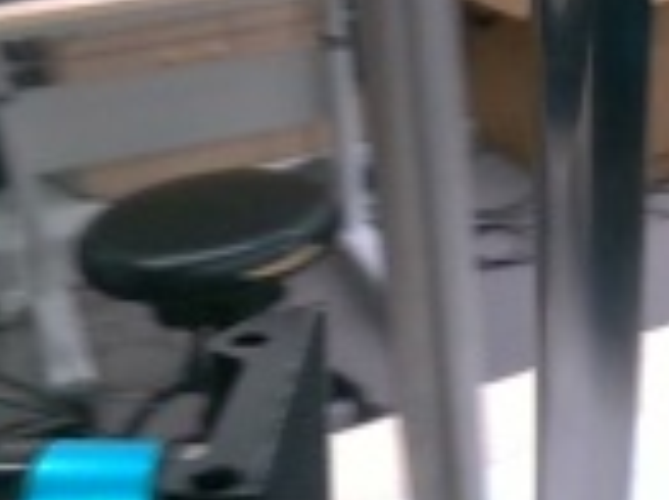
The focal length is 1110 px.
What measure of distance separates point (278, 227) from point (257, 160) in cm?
93.2

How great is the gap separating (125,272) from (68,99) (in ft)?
2.60

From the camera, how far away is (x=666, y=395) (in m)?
0.51

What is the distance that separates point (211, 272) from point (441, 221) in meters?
0.98

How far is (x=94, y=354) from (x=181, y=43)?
583mm

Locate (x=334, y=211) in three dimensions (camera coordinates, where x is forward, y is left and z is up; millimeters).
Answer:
(1290, -2, 42)

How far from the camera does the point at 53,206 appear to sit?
6.762 ft

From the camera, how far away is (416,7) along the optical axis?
0.648 feet

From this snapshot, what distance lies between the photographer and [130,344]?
1983 millimetres

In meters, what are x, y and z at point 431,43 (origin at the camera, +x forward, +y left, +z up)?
(0.200, -0.018, 0.037)

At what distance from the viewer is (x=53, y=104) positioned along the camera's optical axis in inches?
74.89

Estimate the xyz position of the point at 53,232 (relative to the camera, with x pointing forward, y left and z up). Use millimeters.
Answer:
(2010, 494, 28)

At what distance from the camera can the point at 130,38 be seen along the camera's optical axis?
6.663 feet

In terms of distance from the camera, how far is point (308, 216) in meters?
1.27

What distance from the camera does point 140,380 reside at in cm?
186.8

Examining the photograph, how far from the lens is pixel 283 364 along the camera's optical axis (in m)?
0.09
